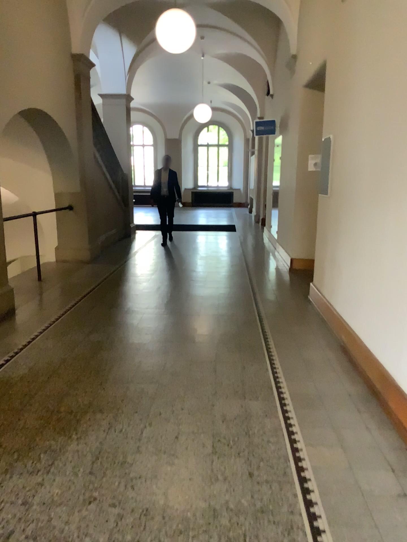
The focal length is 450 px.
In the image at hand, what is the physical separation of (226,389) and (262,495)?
1.07 meters

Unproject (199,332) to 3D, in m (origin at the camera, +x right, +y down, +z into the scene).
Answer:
(-0.03, 0.64, 4.27)

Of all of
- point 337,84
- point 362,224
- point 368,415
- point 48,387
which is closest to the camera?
point 368,415

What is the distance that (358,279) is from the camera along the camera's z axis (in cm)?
354

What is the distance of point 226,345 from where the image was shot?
13.0ft

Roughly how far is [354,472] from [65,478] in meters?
1.42

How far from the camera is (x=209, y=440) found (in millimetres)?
2512

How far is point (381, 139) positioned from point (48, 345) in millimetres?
3120

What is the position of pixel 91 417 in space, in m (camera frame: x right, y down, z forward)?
(-0.68, 0.93, 2.74)

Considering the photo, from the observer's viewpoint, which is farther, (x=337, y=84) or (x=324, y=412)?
(x=337, y=84)

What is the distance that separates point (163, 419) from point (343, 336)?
186 cm

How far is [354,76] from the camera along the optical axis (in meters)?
3.73

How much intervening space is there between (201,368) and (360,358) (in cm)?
119

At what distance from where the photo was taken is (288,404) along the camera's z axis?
2.90 m

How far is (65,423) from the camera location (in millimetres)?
2664

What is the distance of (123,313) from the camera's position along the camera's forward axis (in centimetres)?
481

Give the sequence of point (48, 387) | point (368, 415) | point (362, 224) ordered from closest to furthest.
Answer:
point (368, 415)
point (48, 387)
point (362, 224)

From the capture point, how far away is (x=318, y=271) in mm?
4957

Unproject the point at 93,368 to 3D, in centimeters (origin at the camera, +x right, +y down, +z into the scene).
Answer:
(-84, 79, 344)

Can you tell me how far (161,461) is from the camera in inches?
91.3

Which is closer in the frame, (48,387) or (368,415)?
(368,415)

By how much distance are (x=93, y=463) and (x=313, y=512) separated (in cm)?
110
